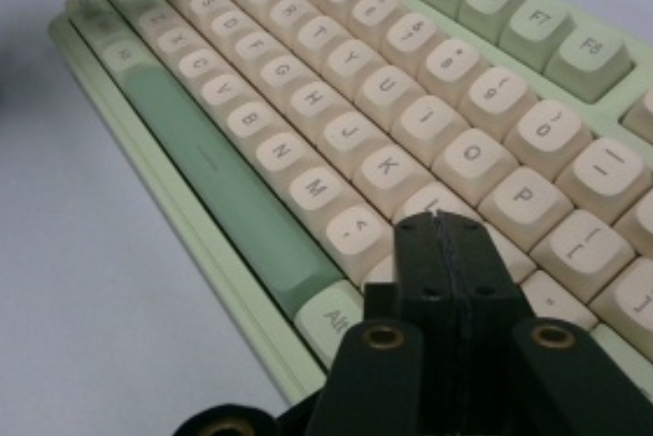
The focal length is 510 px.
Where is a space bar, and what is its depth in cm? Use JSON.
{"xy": [288, 259], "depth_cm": 13.5}
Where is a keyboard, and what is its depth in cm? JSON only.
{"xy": [339, 87], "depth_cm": 16.7}
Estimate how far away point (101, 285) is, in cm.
17.4
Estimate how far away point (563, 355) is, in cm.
6.1
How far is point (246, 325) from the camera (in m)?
0.134
